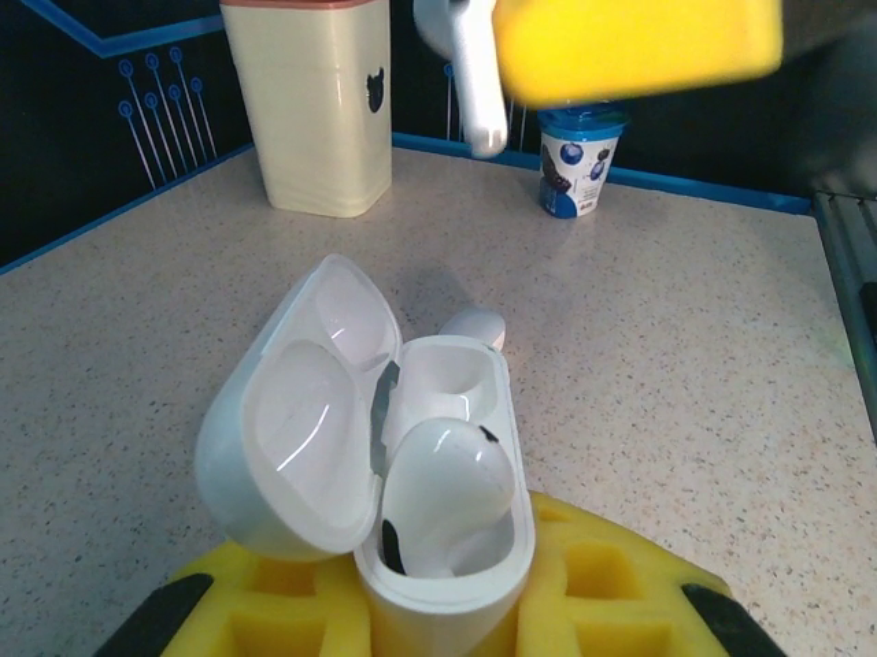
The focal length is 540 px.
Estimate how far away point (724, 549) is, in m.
0.281
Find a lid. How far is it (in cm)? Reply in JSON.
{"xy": [288, 478], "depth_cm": 5.2}
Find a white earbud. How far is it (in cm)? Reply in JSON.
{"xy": [448, 486], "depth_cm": 5.9}
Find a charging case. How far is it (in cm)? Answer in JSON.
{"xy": [306, 424], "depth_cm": 6.0}
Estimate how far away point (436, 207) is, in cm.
59.6
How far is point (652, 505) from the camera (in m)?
0.301
